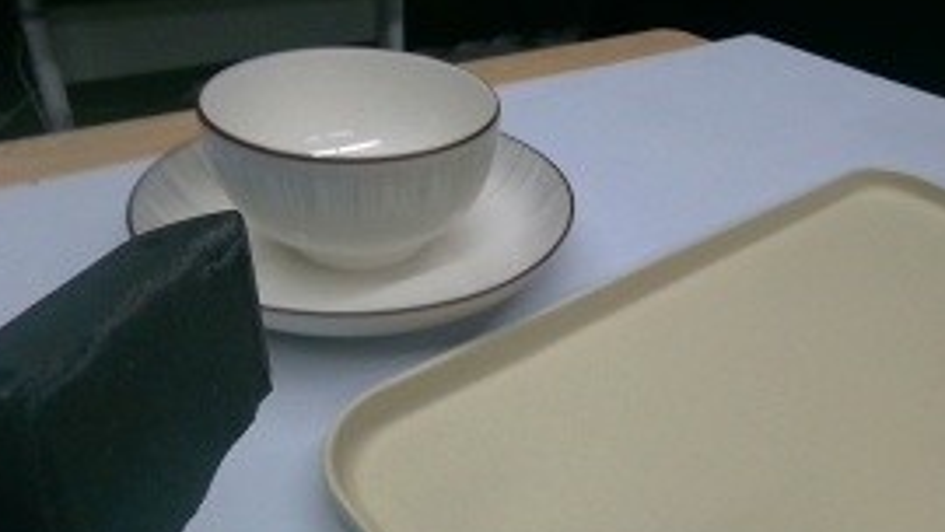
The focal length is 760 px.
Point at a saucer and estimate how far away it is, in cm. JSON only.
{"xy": [467, 271], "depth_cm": 32.3}
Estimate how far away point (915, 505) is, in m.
0.25
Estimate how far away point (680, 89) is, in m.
0.58
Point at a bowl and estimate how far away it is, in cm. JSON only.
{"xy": [348, 131], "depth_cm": 34.4}
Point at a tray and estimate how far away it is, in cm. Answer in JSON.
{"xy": [701, 491], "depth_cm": 24.2}
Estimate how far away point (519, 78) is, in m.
0.62
